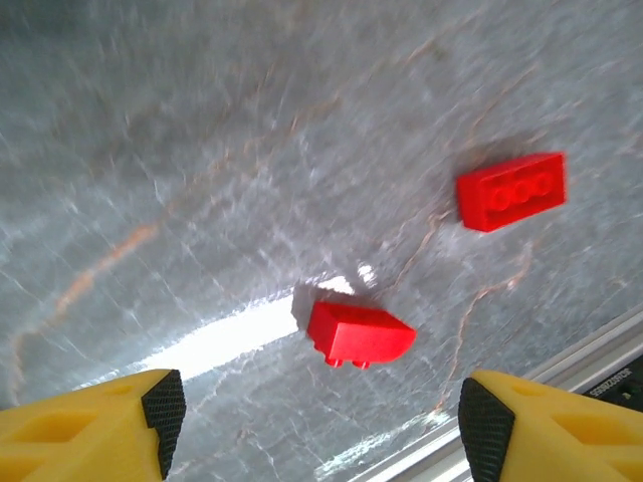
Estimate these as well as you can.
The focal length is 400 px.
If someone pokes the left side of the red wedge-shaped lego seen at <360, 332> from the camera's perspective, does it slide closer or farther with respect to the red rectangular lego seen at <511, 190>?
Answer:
Closer.
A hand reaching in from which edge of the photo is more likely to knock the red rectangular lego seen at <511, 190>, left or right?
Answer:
Right.
